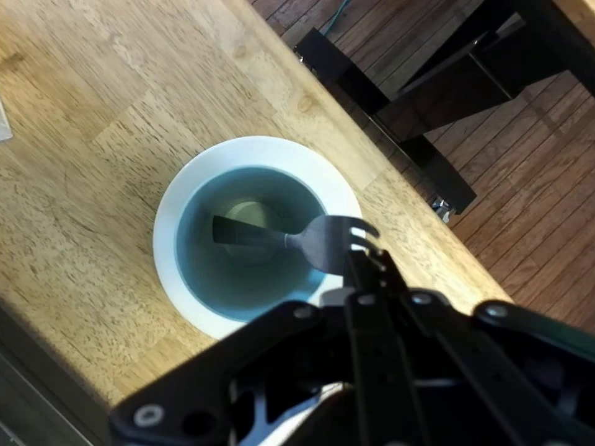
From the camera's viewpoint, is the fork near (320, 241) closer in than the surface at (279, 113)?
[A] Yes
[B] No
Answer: A
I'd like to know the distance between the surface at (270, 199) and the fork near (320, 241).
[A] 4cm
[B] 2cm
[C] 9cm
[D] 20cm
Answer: D
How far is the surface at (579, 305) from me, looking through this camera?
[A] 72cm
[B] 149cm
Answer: B
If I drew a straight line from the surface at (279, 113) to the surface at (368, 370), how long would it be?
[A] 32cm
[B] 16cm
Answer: A
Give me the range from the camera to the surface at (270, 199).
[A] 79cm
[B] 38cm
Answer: B
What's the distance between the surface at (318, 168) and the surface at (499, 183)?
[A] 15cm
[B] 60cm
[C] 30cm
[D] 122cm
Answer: D
